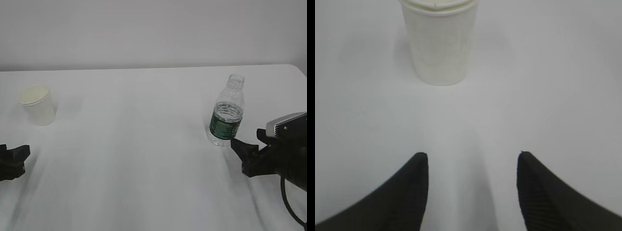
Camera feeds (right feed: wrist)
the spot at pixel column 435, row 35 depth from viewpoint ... 181 mm.
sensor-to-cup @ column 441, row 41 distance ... 187 mm.
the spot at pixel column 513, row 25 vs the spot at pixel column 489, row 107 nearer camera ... The spot at pixel column 489, row 107.
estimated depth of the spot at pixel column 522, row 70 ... 256 mm.
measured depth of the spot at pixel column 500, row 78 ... 246 mm.
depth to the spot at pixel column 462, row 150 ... 187 mm.
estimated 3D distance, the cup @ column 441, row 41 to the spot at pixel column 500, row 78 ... 83 mm.
